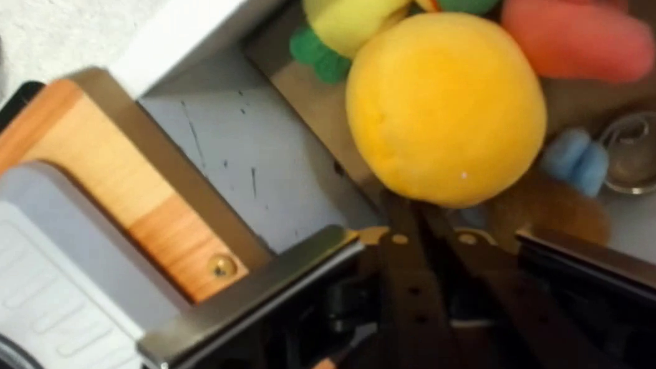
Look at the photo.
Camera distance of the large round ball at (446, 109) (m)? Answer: 0.128m
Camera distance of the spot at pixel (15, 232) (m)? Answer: 0.116m
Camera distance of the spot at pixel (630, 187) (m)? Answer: 0.187m
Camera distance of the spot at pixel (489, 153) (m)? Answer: 0.129m
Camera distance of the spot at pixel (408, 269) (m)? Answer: 0.106m
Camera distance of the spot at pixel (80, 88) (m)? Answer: 0.111m
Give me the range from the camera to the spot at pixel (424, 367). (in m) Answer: 0.073m
